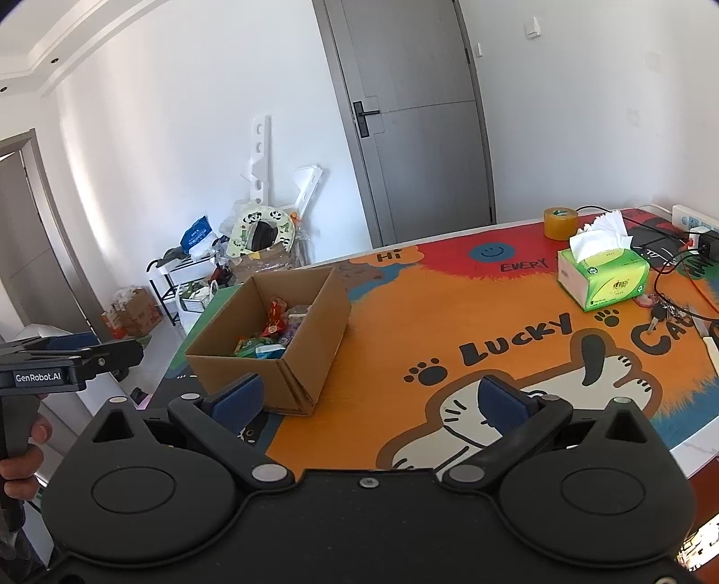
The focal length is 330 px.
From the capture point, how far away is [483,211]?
2.118 metres

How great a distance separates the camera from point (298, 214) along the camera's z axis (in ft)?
6.344

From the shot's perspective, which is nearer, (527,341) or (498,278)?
(527,341)

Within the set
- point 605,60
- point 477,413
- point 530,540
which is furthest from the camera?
point 605,60

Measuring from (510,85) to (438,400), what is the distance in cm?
160.3

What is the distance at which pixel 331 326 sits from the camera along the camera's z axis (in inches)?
17.58

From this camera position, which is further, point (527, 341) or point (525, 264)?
point (525, 264)

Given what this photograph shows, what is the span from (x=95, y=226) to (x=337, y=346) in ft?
8.950

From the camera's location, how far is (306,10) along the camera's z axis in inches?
56.15

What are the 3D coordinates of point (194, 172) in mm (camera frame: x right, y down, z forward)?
(-1143, -821, 1893)

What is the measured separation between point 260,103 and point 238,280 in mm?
1095

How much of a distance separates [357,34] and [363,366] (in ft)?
6.439

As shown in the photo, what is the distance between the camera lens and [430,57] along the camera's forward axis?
1.610 metres

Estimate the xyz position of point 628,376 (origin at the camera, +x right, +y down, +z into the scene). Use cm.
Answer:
(30.8, 9.4, 30.4)

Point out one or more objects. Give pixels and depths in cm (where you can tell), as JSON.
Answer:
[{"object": "green tissue box", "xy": [602, 279], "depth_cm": 38.5}, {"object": "power strip", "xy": [692, 225]}, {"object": "tape roll", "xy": [560, 223], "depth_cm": 60.1}, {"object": "snacks", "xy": [273, 329], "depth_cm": 46.2}]

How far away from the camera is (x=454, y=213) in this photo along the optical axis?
2119 millimetres

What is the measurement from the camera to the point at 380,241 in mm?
2204

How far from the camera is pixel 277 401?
0.371 meters
